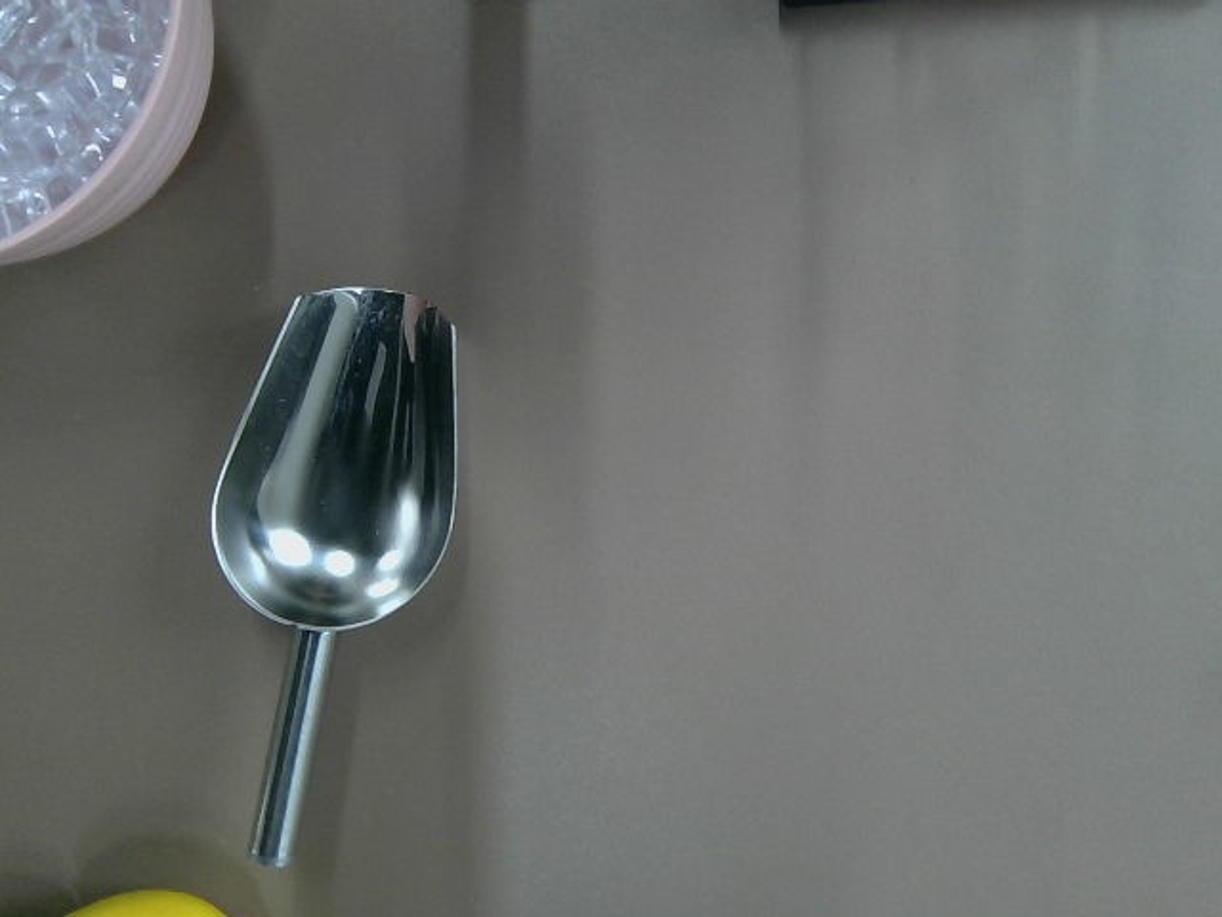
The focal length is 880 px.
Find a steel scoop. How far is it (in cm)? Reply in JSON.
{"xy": [342, 461], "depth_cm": 36.8}
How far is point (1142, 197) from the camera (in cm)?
39.7
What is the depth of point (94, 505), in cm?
39.9
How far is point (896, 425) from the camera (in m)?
0.400
